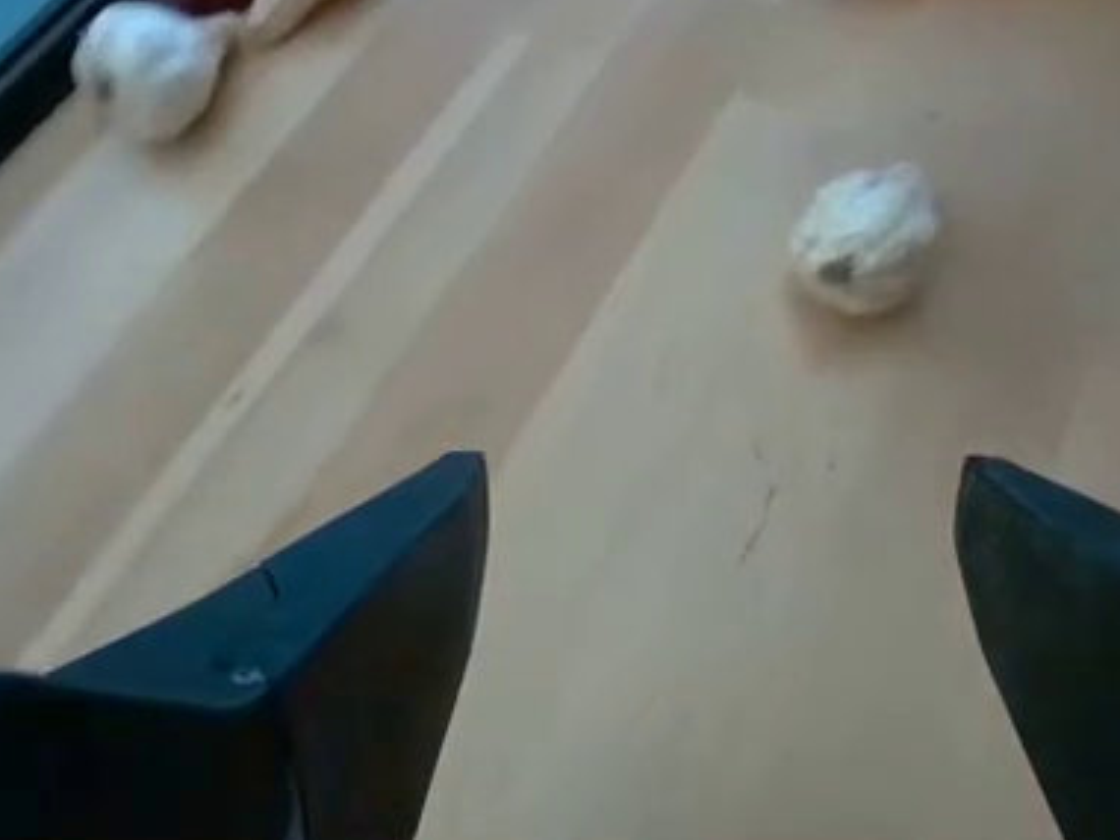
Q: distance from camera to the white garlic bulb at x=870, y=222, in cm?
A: 26.9 cm
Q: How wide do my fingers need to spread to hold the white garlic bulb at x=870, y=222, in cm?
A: 4.2 cm
